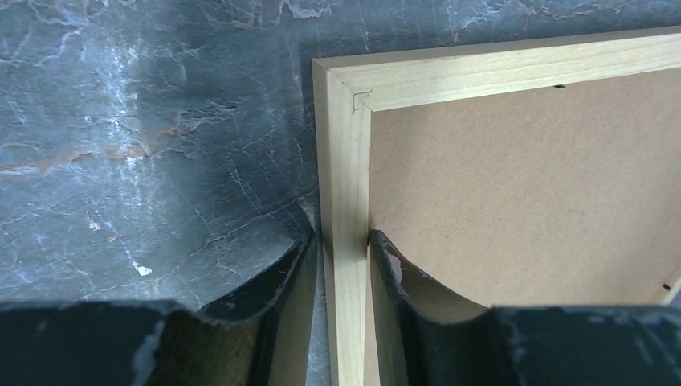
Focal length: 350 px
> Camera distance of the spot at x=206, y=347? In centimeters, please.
The spot at x=206, y=347 sits about 4.3 cm away.
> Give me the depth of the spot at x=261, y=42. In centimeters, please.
The spot at x=261, y=42 sits about 10.6 cm away.
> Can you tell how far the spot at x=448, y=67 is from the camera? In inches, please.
4.6 in, roughly.
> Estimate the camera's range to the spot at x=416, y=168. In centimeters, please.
Maybe 14.5 cm.
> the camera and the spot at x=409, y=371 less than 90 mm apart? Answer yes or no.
yes
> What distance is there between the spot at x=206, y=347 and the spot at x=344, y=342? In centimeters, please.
14.7 cm
